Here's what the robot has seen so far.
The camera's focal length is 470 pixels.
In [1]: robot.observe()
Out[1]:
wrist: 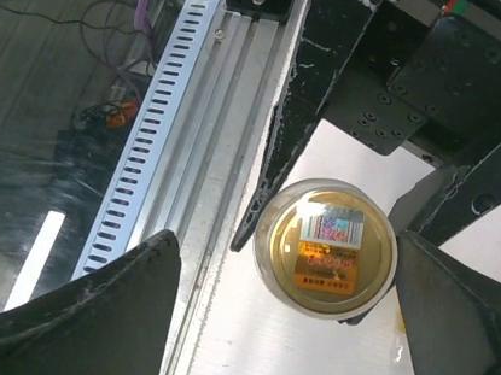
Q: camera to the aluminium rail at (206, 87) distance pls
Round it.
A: Approximately 48 centimetres
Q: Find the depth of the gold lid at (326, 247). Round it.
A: Approximately 14 centimetres
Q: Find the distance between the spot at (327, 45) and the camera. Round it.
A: Approximately 15 centimetres
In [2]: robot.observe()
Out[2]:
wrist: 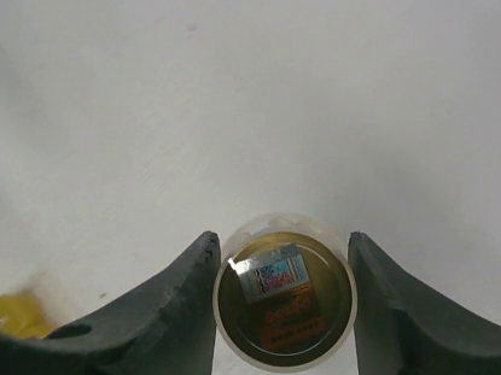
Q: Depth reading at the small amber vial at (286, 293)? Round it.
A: Approximately 13 centimetres
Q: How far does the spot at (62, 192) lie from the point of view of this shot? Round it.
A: Approximately 36 centimetres
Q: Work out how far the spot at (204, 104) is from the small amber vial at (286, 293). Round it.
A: Approximately 25 centimetres
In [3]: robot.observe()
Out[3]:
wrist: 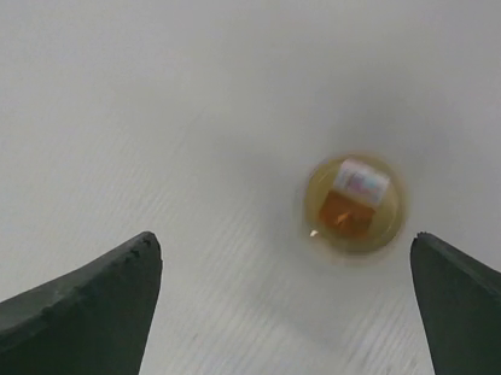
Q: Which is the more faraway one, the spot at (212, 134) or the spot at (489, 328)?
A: The spot at (212, 134)
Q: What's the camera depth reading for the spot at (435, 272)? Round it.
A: Approximately 12 centimetres
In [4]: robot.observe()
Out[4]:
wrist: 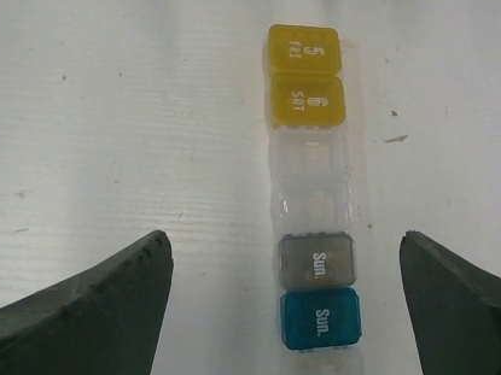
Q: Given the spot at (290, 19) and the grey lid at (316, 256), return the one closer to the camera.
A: The grey lid at (316, 256)
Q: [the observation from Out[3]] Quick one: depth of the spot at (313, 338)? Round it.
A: Approximately 26 centimetres
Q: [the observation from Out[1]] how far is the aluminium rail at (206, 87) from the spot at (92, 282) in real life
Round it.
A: Approximately 40 centimetres
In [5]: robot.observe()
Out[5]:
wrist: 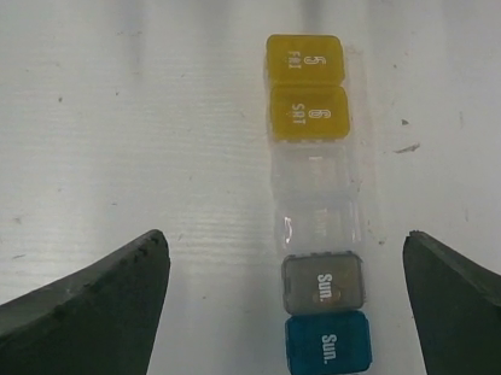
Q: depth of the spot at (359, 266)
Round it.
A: Approximately 23 centimetres
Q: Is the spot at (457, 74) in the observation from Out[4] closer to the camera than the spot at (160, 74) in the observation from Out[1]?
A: Yes
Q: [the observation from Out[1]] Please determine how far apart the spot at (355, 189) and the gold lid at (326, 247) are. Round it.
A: Approximately 2 centimetres
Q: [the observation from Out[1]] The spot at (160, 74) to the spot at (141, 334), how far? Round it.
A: Approximately 41 centimetres
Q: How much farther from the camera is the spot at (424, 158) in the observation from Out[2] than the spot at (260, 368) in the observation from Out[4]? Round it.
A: 7 centimetres
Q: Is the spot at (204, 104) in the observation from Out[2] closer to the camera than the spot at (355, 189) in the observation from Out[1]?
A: No
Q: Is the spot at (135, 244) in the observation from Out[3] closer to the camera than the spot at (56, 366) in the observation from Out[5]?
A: No
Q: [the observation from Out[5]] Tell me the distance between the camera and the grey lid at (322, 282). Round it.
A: Approximately 22 centimetres
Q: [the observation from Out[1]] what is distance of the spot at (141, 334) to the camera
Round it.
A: Approximately 12 centimetres
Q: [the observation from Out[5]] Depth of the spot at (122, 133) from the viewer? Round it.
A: Approximately 26 centimetres
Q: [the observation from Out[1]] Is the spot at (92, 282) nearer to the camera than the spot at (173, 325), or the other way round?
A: The spot at (92, 282)
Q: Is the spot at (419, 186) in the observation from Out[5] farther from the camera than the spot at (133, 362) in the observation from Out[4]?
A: Yes
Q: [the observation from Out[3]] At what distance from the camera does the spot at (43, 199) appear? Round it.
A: Approximately 29 centimetres
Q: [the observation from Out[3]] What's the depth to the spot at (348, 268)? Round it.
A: Approximately 26 centimetres
